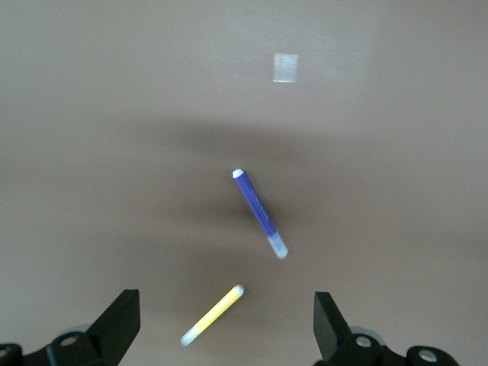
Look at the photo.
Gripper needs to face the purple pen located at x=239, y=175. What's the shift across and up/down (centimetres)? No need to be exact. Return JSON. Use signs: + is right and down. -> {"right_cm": 0, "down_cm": -6}
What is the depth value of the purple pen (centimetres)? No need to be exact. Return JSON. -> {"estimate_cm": 37}
